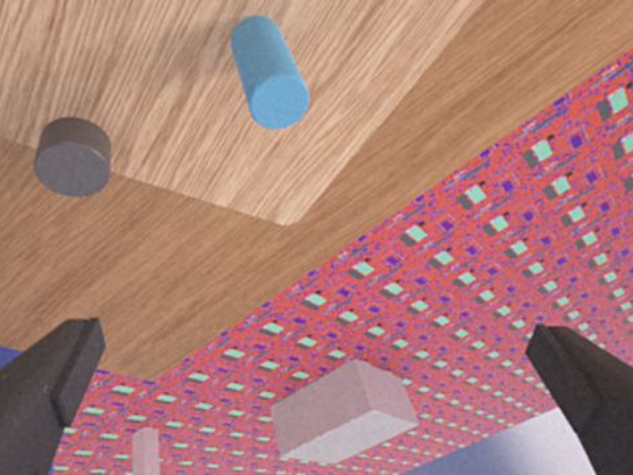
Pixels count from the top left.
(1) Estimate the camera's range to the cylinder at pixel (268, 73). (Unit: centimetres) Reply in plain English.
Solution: I'd estimate 17.7 centimeters.
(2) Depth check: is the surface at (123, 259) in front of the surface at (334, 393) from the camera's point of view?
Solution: Yes
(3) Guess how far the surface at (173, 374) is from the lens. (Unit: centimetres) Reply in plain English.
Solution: Maybe 202.4 centimeters.
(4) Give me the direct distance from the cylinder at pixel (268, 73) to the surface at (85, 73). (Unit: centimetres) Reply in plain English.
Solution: About 9.7 centimeters apart.
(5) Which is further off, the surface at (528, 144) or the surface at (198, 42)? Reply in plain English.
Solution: The surface at (528, 144) is the more distant one.
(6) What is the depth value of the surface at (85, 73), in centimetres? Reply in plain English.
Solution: The depth is 20.8 centimeters.
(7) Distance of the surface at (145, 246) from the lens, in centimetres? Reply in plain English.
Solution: 30.3 centimeters.
